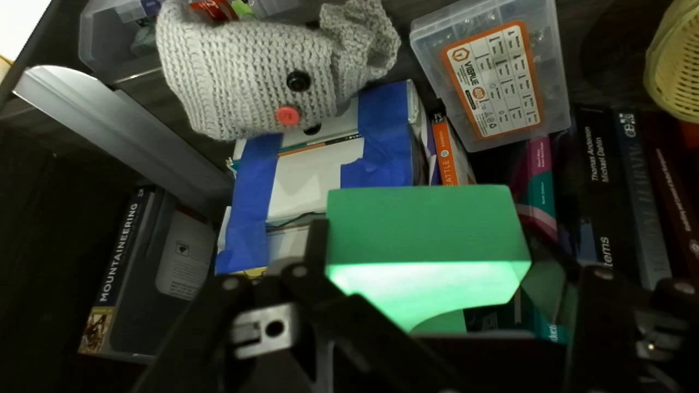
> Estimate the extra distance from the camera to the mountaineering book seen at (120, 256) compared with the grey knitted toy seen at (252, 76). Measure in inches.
~8.9 inches
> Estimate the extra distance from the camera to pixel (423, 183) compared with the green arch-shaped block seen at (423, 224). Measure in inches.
~7.3 inches
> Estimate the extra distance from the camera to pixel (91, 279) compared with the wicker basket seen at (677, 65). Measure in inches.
~8.3 inches
